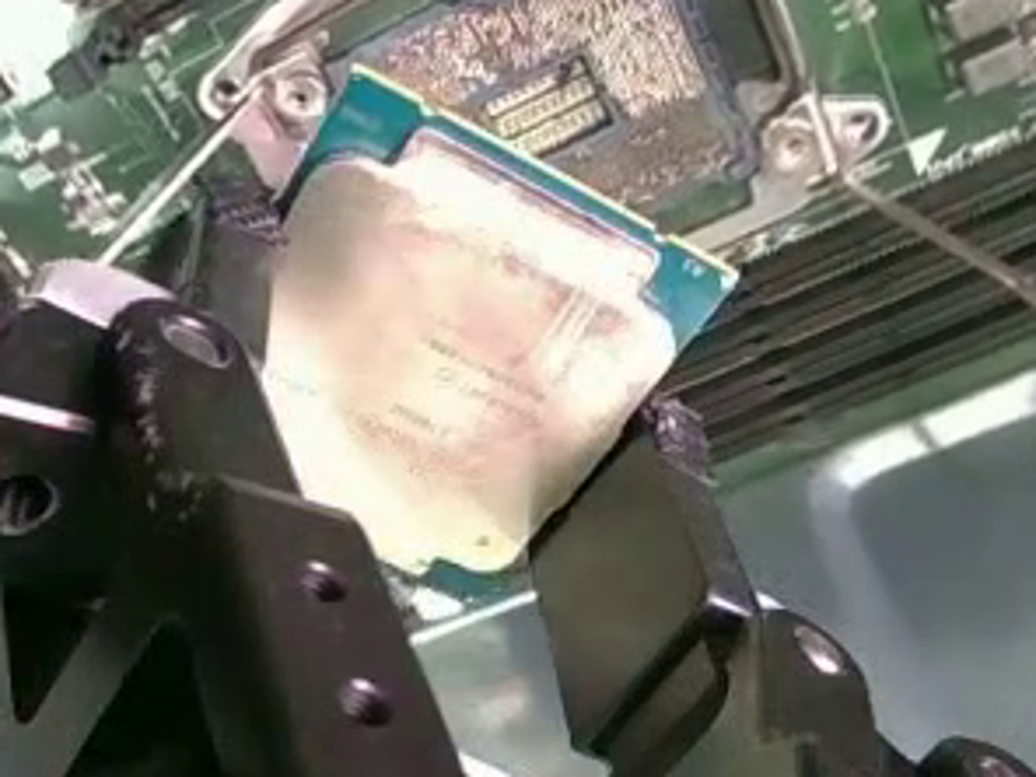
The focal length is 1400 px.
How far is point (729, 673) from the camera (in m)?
0.118
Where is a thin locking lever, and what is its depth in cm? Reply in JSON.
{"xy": [995, 281], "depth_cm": 25.3}
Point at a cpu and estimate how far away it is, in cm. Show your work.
Location: (463, 365)
Edges: (279, 254), (610, 444)
Apparent span = sqrt((610 - 279)^2 + (444 - 254)^2) = 382 px
Physical span ≈ 4.1 cm
Distance from the camera = focal length * physical span / apparent span = 1400 * 4.1 / 382 = 15.0 cm
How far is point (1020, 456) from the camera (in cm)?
25.7
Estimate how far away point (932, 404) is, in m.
0.269
